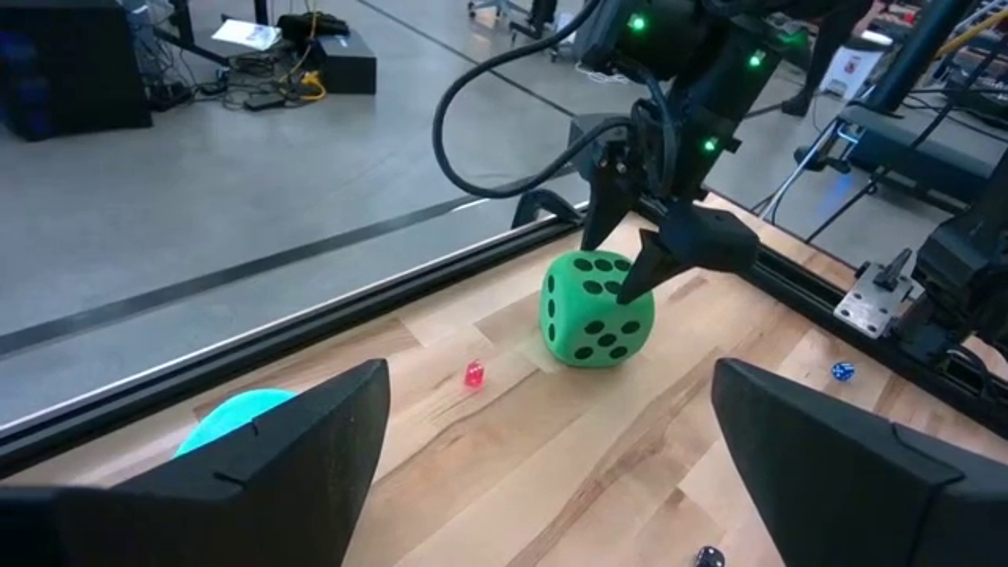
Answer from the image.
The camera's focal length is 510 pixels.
I need the width of the green die. Approximately 4.0 in.
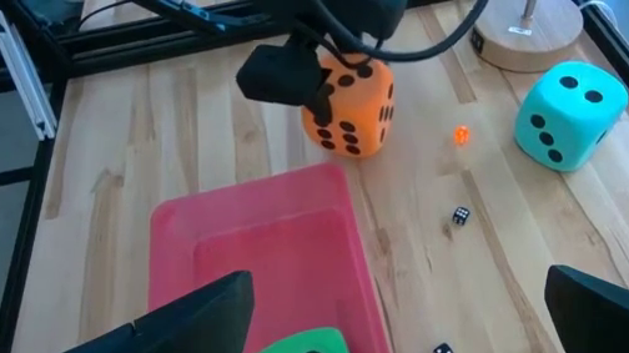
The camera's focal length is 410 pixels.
I need the width of the teal die at (577, 100). Approximately 3.3 in.
